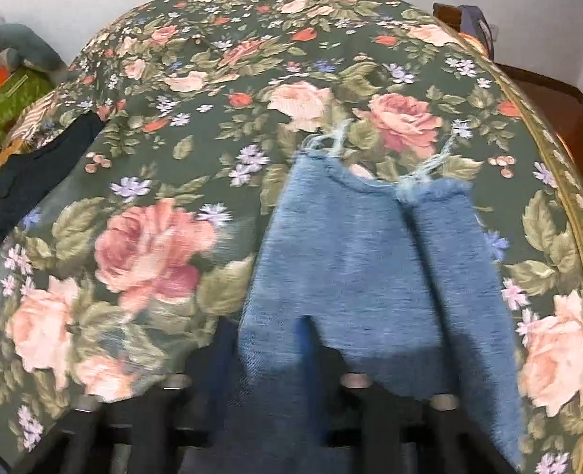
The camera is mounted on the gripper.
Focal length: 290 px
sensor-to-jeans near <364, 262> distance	0.118 m
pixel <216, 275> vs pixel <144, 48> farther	pixel <144, 48>
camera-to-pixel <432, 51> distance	0.203 m
